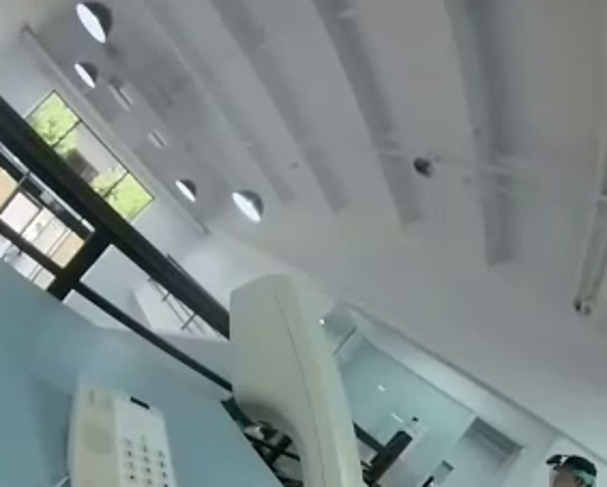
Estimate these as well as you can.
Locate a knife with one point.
I don't see a knife.
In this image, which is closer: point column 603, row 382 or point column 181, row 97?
Weighing point column 603, row 382 against point column 181, row 97 for camera distance, the nearer is point column 603, row 382.
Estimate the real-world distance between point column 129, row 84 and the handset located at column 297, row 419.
The distance separating point column 129, row 84 and the handset located at column 297, row 419 is roughly 771 centimeters.
